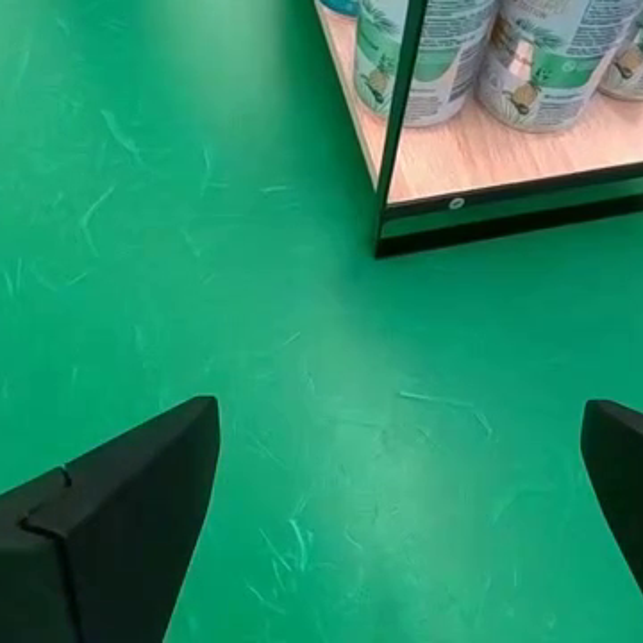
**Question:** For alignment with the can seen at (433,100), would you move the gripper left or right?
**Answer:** Right!

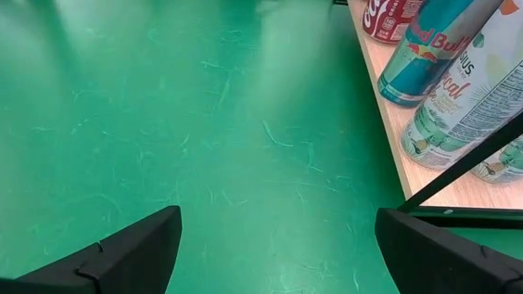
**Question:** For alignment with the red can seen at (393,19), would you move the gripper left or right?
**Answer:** Right!

